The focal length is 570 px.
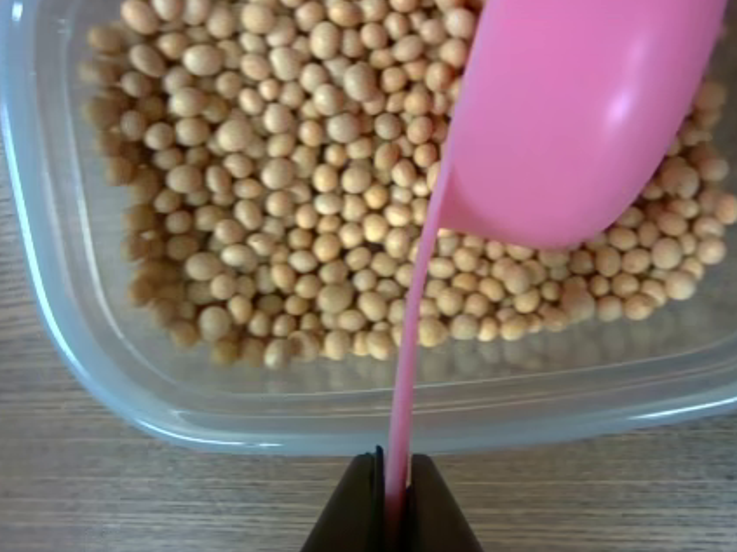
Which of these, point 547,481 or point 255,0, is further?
point 547,481

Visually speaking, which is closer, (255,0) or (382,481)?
(382,481)

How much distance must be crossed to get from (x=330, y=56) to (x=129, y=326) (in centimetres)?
7.4

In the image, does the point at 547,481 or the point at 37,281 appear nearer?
the point at 37,281

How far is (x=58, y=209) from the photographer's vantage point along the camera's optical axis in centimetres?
11.4

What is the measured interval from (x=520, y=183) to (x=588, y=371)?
0.130 feet

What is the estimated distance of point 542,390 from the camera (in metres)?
0.109

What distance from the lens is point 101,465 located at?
20.2 centimetres

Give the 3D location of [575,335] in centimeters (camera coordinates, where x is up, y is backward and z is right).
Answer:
(-1.3, -12.6, 4.7)

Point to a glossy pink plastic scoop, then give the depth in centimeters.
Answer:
[582,105], 10.1 centimeters

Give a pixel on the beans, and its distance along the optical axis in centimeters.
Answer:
[277, 190], 13.6 centimeters

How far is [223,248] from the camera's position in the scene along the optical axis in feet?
0.445

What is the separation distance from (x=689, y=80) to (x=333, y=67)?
0.074 meters

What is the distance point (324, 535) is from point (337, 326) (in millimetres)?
74

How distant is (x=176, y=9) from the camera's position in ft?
0.394

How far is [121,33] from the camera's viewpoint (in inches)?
4.74

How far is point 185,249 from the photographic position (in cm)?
13.4

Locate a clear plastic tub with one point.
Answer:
(53, 312)

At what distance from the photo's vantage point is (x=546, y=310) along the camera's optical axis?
0.439ft

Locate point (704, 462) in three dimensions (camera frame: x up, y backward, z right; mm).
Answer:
(-57, -168, 103)
